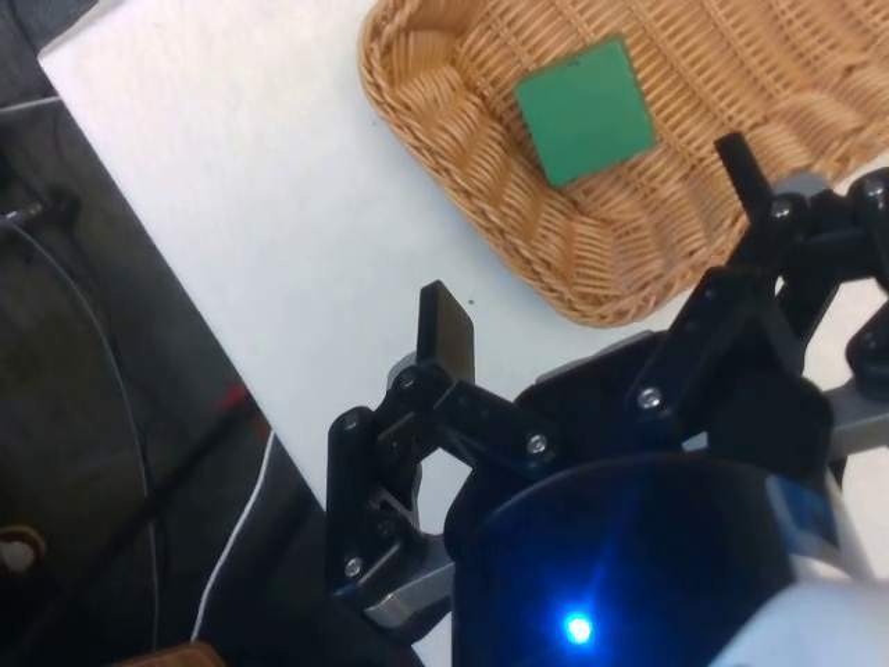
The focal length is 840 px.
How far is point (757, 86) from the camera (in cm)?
40.9
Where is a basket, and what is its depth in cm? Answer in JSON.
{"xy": [459, 124], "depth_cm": 42.2}
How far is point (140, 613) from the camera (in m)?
1.45
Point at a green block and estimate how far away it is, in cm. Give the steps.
Pixel: (584, 107)
Edges: (530, 133), (641, 88)
Span in pixels = sqrt((641 - 530)^2 + (133 - 88)^2) = 120 px
True span: about 5.1 cm
Depth = focal length * true span / span in pixels = 840 * 5.1 / 120 = 35.7 cm
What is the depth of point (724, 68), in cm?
40.9
